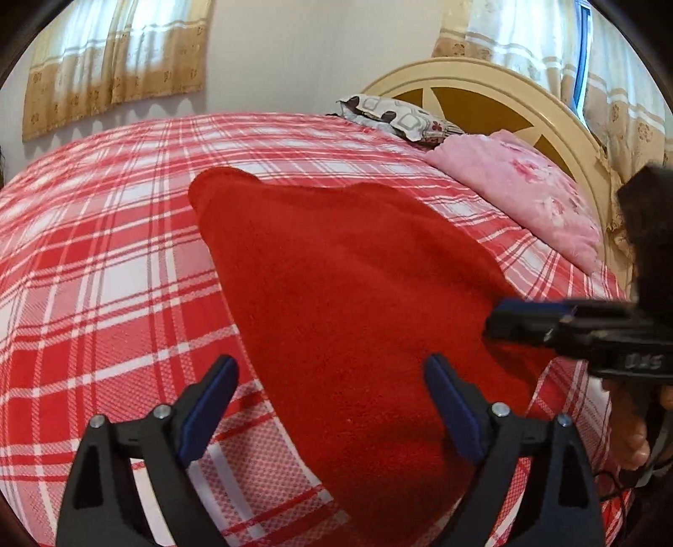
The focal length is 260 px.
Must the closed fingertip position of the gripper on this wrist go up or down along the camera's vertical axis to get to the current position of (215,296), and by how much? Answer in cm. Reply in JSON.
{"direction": "up", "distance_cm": 2.8}

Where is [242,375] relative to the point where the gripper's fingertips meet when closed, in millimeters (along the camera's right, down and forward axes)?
(-48, 15, 2)

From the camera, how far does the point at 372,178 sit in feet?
1.377

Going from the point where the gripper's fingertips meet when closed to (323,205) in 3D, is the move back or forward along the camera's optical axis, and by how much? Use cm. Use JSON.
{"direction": "forward", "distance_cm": 7.3}

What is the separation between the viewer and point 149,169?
0.317m

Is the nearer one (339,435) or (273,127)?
(339,435)

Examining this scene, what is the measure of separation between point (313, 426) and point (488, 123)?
126.5 centimetres

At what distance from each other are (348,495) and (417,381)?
0.203ft

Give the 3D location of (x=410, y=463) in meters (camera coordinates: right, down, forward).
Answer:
(0.033, 0.072, 0.084)

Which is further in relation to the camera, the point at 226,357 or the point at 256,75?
the point at 256,75

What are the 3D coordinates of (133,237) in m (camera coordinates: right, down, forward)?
(-0.189, -0.047, 0.193)

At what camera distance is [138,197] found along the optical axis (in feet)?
0.806

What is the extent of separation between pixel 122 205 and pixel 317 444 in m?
0.325

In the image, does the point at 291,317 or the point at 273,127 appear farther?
the point at 273,127

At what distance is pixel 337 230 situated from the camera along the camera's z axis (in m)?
0.180

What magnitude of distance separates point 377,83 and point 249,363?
172.0 centimetres

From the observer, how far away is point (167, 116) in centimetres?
128.6

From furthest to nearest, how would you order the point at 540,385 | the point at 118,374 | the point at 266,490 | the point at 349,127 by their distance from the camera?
the point at 349,127 → the point at 540,385 → the point at 118,374 → the point at 266,490

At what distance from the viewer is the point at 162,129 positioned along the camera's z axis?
569 mm

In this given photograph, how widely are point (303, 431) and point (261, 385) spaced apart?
4.0 centimetres

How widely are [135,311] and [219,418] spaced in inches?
4.48

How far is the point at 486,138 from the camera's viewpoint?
24.24 inches

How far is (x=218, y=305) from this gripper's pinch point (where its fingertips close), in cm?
8.6

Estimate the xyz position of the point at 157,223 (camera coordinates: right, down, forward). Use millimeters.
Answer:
(-176, -64, 215)

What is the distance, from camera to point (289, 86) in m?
1.577

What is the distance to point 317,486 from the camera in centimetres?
9.3

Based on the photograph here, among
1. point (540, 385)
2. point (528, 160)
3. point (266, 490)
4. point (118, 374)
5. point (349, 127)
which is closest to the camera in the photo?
point (266, 490)
